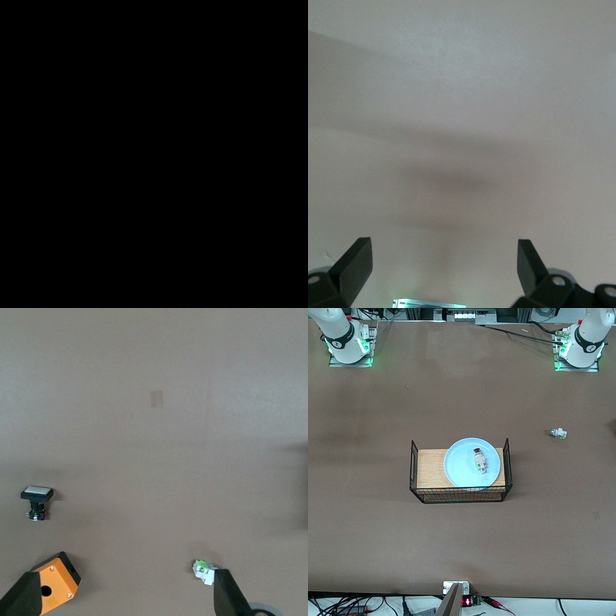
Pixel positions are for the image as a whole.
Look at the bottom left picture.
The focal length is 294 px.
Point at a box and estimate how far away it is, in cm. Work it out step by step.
Location: (55, 584)
Opposite edges: (42, 562), (64, 602)
Apparent span = sqrt((64 - 42)**2 + (602 - 562)**2) = 46 px
Physical span ~ 8.2 cm
Depth = focal length * physical span / apparent span = 294 * 8.2 / 46 = 52.4 cm
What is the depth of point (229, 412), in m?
0.548
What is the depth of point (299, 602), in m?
0.600
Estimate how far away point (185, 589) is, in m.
0.594
